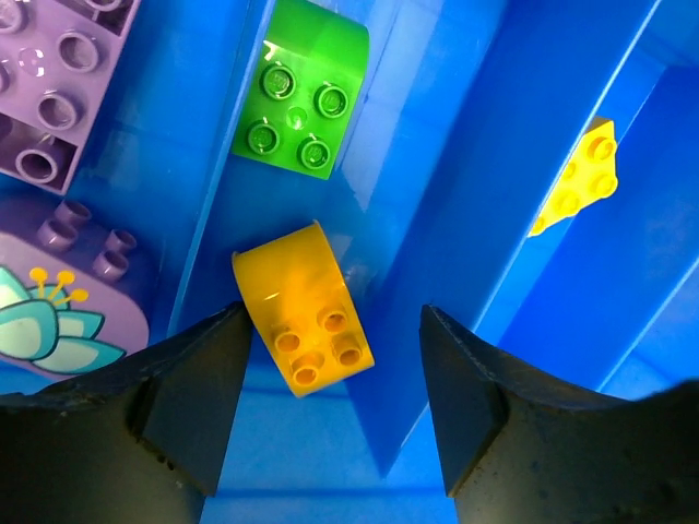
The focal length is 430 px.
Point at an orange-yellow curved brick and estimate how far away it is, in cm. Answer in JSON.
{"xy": [295, 294], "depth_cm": 13.3}
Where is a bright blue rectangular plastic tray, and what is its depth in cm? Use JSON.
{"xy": [484, 90], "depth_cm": 15.0}
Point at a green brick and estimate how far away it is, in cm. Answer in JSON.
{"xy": [314, 57], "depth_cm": 12.0}
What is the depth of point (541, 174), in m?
0.120
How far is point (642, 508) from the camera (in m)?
0.042
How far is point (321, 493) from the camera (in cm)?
14.6
